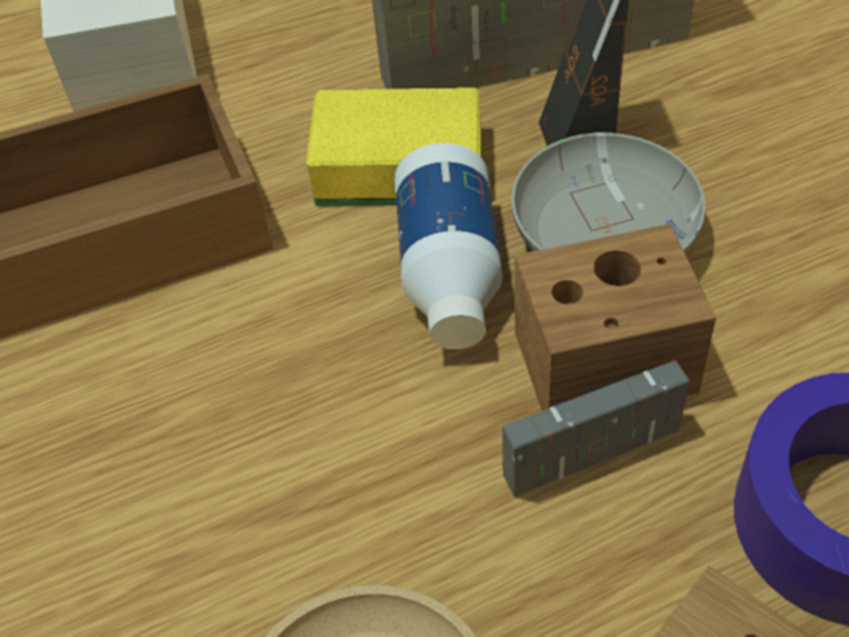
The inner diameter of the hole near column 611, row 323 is 8 millimeters.
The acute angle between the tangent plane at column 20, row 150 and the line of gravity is 0°.
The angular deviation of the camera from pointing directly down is 38°.
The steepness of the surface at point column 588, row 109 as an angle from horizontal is 90°.
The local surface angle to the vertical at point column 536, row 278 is 90°.
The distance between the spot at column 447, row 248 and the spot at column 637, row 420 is 136 millimeters.
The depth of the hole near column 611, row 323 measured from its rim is 5 millimeters.
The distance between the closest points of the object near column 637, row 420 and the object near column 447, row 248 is 70 millimeters.
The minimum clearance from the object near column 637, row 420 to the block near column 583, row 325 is 6 millimeters.
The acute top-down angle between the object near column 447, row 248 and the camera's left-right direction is 86°.
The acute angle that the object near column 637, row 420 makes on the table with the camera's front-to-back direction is 73°.
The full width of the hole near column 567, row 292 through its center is 16 millimeters.
